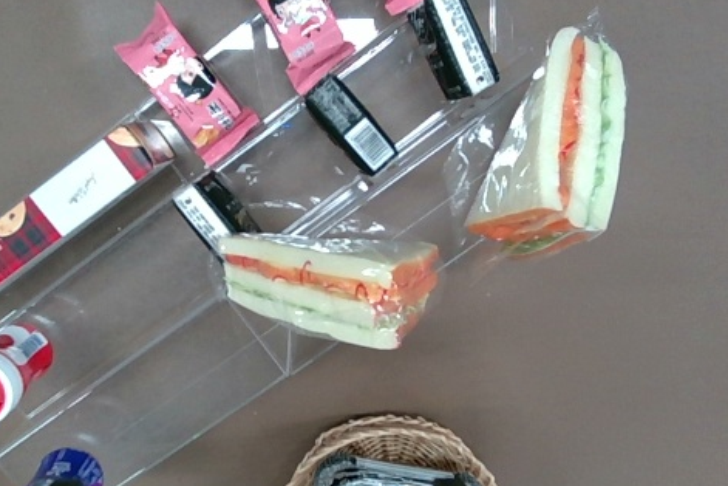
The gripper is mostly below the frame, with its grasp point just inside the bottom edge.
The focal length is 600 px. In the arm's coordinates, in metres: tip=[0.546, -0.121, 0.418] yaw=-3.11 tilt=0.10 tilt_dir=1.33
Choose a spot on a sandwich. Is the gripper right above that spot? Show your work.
Sandwich: pixel (359, 293)
Going straight down, the gripper lands at: (296, 287)
Offset right in the image ≈ 0.036 m
Offset up in the image ≈ 0.004 m
Image right, in the arm's axes = (cos(yaw), sin(yaw)) = (cos(-3.11), sin(-3.11)) = (-1.000, -0.032)
Image up, in the arm's axes = (-sin(yaw), cos(yaw)) = (0.032, -1.000)
Move = offset right × image right + offset up × image up = 0.036 × (-1.000, -0.032) + 0.004 × (0.032, -1.000) = (-0.036, -0.005) m
Target = tip + move = (0.546, -0.121) + (-0.036, -0.005) = (0.510, -0.126) m
Length of the move = √((-0.036)² + (-0.005)²) = 0.036 m
Lined up (within 0.02 m)? 0.036 ≥ 0.02, so no
